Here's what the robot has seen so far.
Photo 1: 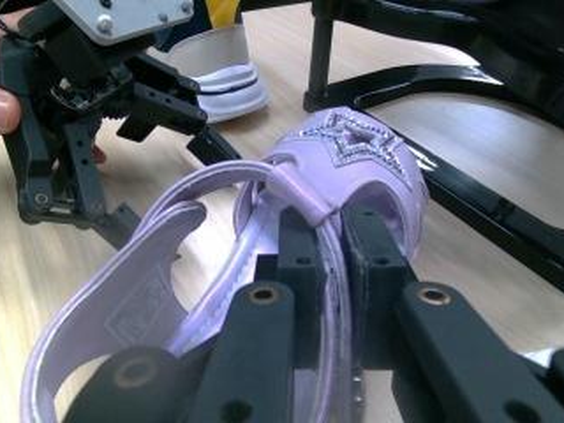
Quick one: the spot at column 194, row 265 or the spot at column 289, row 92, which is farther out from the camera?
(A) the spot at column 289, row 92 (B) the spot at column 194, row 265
A
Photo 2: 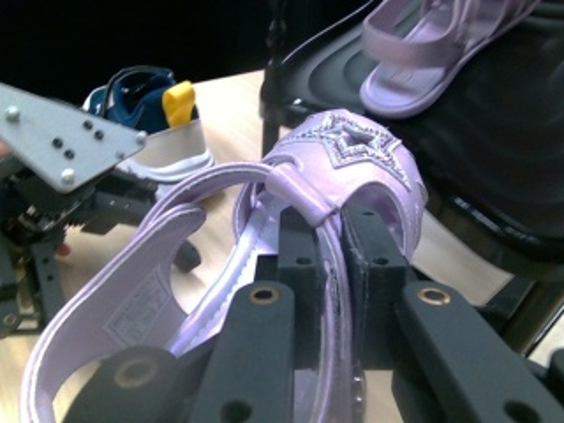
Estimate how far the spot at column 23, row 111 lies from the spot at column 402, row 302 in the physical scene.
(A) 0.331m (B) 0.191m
B
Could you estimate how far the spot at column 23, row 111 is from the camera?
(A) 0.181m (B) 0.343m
A
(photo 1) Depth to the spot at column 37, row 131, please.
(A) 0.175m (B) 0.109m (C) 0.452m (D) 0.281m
A
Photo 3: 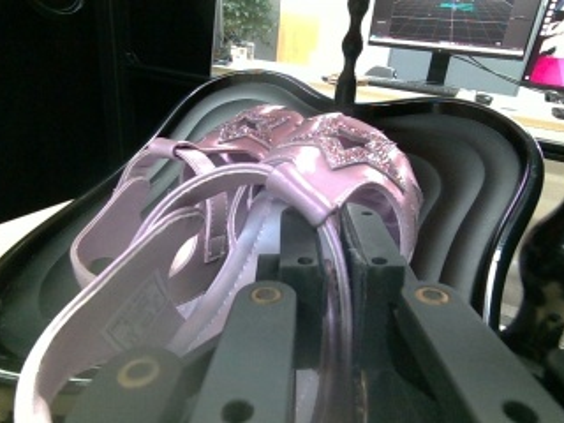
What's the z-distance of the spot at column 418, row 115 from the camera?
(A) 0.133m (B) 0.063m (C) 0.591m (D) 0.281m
D
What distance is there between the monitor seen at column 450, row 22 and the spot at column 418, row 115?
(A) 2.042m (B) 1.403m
B
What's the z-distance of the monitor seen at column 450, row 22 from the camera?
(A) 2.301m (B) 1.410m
B
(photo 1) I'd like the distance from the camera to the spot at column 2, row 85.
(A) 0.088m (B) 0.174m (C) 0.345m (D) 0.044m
B
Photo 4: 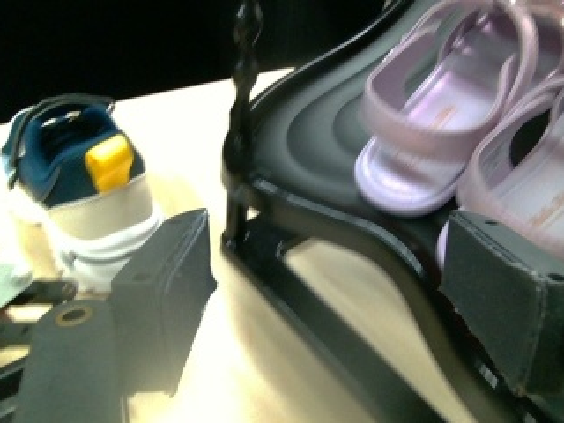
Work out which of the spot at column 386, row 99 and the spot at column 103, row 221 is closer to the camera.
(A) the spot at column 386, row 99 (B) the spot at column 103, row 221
A
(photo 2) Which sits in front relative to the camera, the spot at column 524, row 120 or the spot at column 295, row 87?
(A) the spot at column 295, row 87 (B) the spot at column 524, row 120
B
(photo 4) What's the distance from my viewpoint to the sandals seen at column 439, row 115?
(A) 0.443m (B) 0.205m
B
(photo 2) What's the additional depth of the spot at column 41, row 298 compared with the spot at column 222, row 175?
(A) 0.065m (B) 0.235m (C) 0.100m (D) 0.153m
C
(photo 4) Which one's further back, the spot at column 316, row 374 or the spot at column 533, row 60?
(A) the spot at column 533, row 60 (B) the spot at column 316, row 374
B
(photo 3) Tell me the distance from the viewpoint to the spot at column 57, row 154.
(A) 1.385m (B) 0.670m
A
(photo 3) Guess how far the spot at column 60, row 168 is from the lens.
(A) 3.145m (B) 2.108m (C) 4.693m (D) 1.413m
D
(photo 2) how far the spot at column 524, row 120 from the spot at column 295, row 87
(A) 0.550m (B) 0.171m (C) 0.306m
B
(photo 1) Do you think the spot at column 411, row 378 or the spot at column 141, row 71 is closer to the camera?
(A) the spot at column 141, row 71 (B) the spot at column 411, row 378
B
